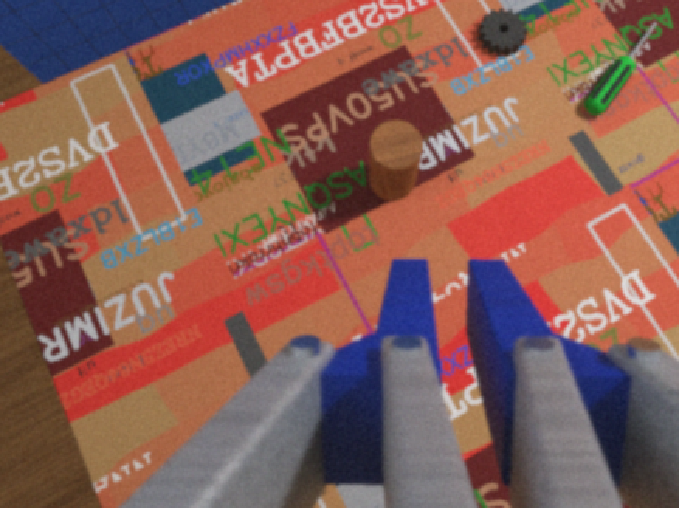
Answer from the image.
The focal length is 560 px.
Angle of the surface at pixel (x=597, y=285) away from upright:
90°
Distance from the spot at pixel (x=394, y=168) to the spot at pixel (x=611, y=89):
9.3 inches
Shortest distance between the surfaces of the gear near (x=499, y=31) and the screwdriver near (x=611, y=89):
3.2 inches
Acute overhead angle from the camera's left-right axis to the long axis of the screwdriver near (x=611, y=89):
51°
